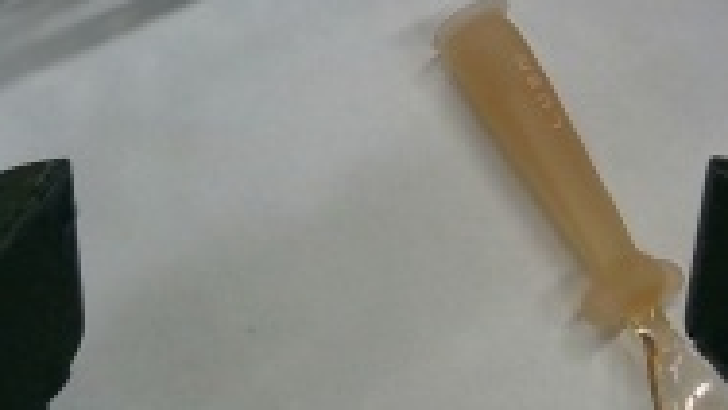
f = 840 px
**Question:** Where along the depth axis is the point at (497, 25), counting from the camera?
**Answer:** 7.8 inches or so.

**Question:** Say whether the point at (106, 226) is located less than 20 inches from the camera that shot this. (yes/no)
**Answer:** Yes.

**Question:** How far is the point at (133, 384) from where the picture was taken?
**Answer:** Its depth is about 6.4 inches.

